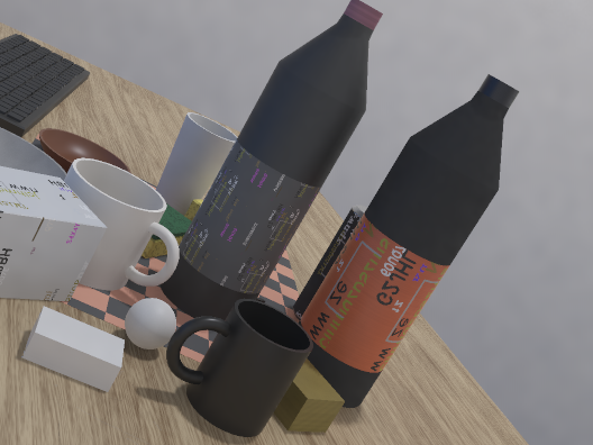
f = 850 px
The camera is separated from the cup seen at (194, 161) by 939 millimeters.
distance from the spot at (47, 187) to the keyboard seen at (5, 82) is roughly 447 millimeters
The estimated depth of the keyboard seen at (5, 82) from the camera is 1048 millimeters.
